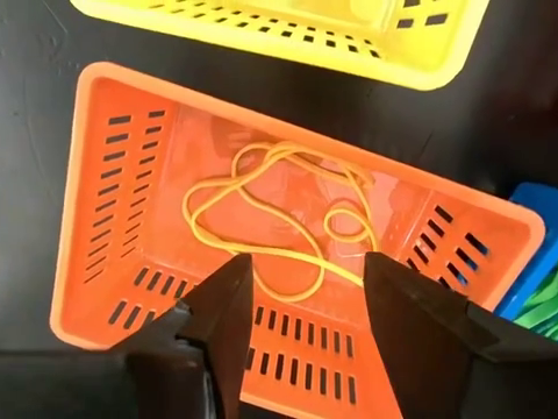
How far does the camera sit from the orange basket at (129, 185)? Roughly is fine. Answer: 16cm
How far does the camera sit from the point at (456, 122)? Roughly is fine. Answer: 16cm
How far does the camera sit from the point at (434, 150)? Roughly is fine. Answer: 17cm
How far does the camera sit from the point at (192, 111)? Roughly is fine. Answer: 17cm
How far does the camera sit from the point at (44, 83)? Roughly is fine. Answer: 17cm
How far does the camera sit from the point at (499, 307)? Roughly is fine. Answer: 13cm
